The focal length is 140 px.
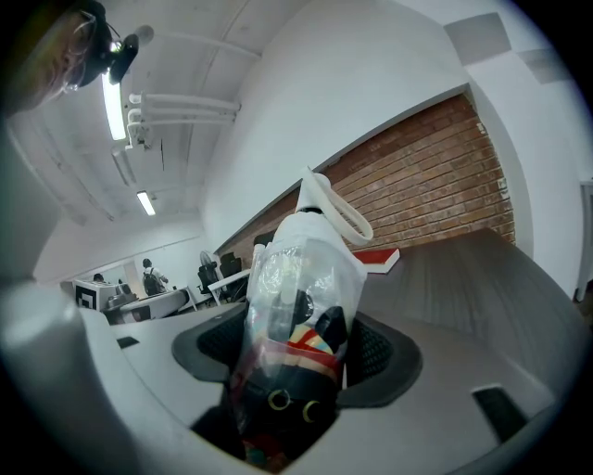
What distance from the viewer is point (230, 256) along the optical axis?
2.516 metres

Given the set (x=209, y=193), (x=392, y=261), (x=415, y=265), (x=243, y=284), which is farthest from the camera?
(x=209, y=193)

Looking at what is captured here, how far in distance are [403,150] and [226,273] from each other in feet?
9.266

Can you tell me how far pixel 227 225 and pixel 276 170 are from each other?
1761 mm

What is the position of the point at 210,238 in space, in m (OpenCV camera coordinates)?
(-2.597, 0.131, 3.932)

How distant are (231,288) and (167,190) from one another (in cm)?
303.8

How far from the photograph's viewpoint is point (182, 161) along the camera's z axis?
88.44 inches

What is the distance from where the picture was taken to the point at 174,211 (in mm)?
3808

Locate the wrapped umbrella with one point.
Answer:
(297, 315)

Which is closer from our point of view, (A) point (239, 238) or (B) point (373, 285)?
(B) point (373, 285)

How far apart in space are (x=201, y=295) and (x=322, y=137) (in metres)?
4.923

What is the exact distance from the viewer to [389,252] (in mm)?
583

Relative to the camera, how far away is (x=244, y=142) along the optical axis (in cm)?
152.5

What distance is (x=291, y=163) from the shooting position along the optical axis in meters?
1.106

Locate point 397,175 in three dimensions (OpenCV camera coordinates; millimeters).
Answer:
(629, -363, 715)

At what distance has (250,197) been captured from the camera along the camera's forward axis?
169.6 cm

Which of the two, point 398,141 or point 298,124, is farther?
point 298,124

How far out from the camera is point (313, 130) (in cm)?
87.5
